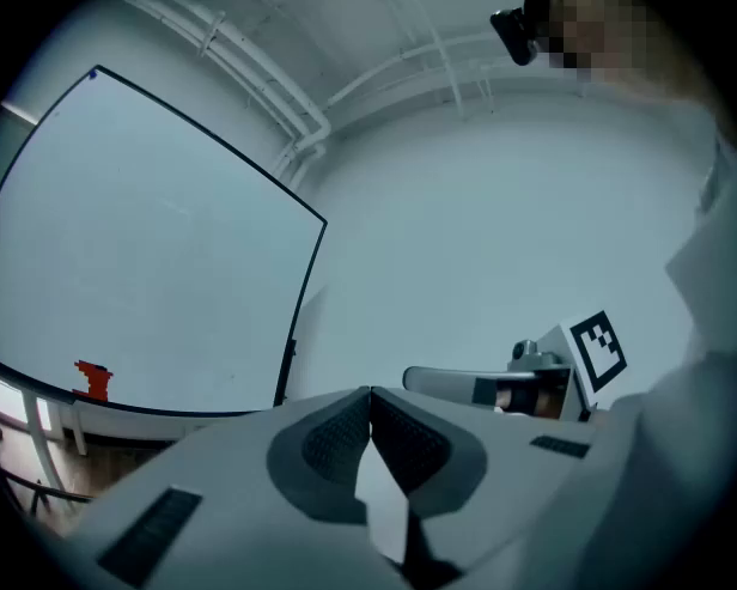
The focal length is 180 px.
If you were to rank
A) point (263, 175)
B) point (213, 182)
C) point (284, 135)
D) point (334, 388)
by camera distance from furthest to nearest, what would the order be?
point (284, 135)
point (334, 388)
point (263, 175)
point (213, 182)

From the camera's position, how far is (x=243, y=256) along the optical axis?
0.556 m

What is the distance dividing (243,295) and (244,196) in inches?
13.98

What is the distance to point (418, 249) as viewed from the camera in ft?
2.945

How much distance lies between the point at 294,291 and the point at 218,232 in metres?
0.371

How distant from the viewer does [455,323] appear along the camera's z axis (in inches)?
27.75

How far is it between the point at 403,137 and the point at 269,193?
1437 millimetres

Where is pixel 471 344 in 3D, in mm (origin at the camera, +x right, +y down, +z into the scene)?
(411, 195, 648)

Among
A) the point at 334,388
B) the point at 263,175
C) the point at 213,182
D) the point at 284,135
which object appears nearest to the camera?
the point at 213,182

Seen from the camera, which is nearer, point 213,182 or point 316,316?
point 213,182

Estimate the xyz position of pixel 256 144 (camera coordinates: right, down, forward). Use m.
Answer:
(-1.005, -1.368, 1.189)

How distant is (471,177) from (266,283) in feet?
3.917

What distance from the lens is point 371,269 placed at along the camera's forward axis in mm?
1009

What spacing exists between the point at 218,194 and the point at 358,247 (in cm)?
80.4

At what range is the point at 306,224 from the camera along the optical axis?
0.752 metres

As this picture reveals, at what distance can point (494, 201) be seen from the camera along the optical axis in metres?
0.750

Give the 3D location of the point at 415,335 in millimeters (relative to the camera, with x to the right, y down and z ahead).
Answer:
(210, 181, 776)

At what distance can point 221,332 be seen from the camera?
0.508m

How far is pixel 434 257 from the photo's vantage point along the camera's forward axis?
83.6cm

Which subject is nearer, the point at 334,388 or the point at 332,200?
the point at 334,388

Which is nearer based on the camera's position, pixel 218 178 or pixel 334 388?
pixel 218 178

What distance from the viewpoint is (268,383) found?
645 mm

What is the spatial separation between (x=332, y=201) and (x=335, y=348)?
49.32 inches
